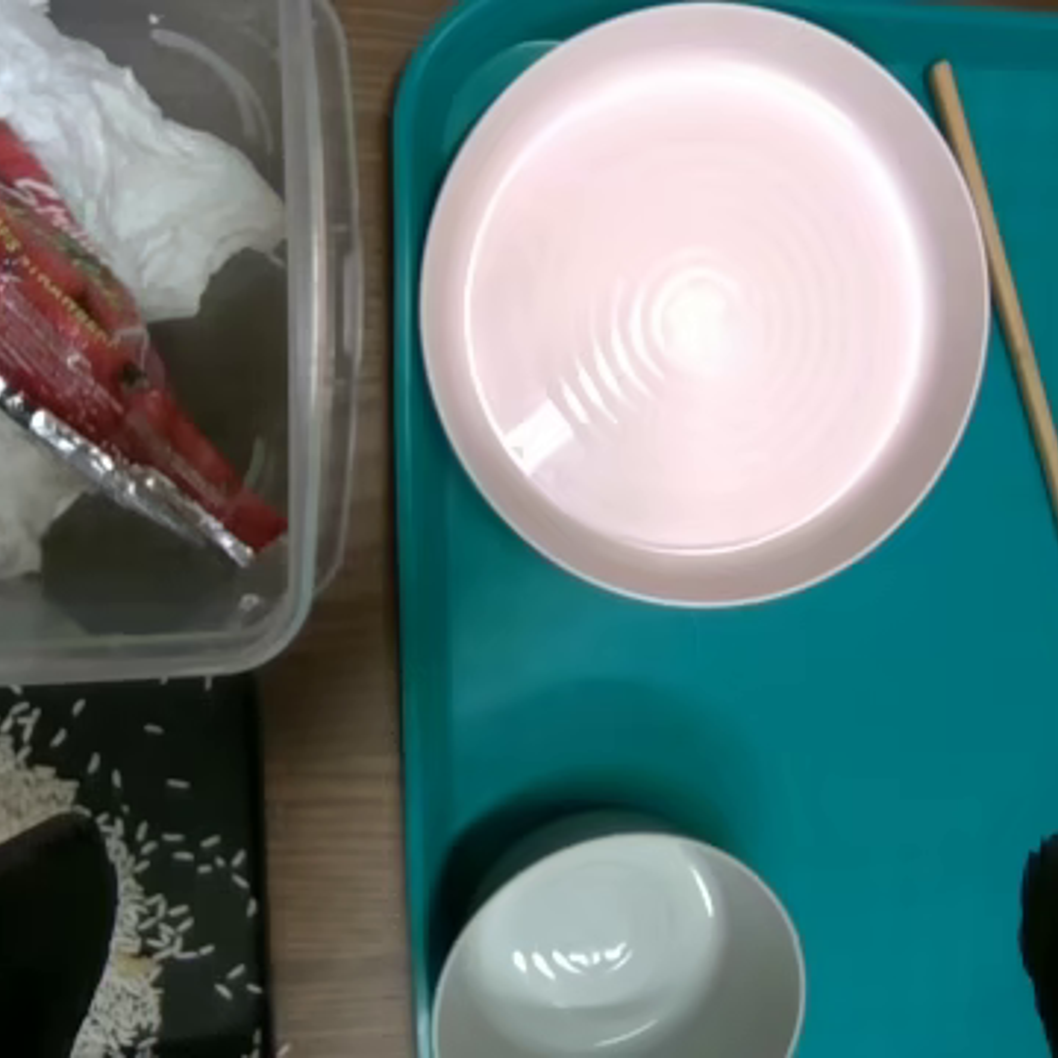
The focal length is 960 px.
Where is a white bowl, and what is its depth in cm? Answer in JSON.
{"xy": [624, 956], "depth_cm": 34.4}
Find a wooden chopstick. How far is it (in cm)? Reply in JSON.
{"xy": [953, 116], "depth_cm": 32.3}
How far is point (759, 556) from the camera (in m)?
0.324
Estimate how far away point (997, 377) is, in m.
0.341
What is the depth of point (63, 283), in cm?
24.5
